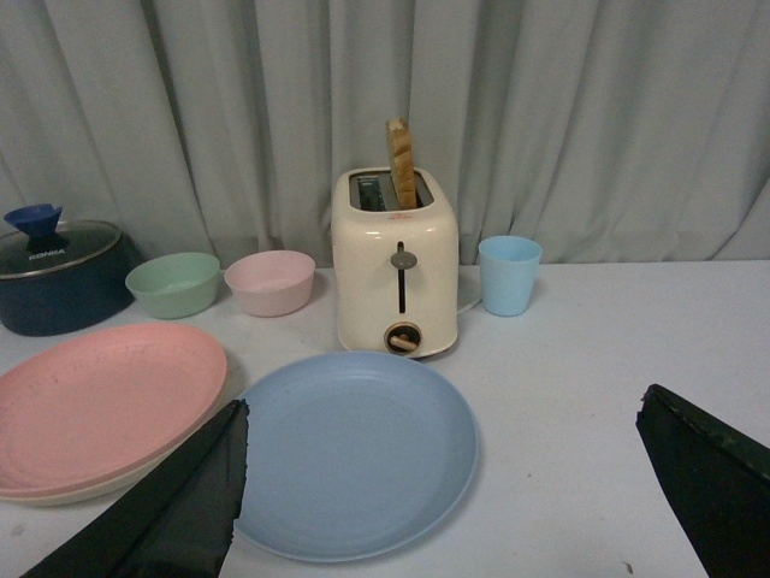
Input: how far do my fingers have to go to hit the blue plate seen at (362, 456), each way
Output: Left by 2.8 cm; down by 25.8 cm; forward by 21.2 cm
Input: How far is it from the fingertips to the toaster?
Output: 35.4 cm
